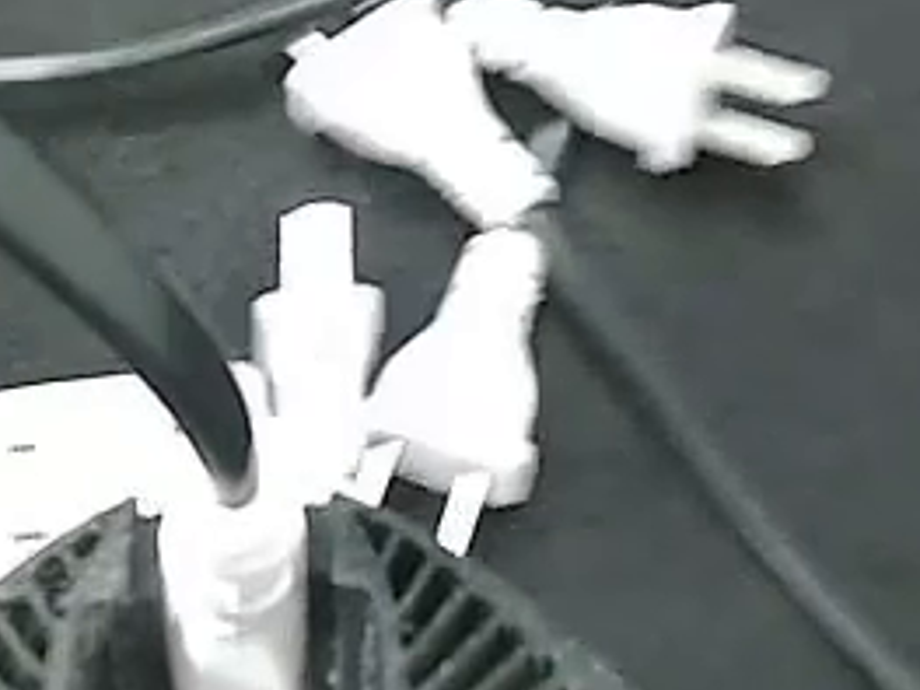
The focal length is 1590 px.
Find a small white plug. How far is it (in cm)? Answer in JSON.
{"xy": [655, 78], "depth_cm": 22.6}
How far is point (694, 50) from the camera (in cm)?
22.5
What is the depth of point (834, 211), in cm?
23.4
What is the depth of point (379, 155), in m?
0.236
